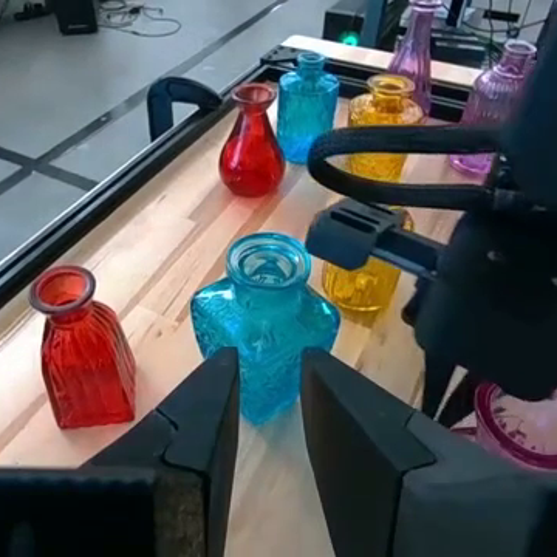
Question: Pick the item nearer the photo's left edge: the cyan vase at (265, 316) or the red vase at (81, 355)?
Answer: the red vase

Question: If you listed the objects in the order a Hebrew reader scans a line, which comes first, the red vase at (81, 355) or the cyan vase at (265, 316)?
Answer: the cyan vase

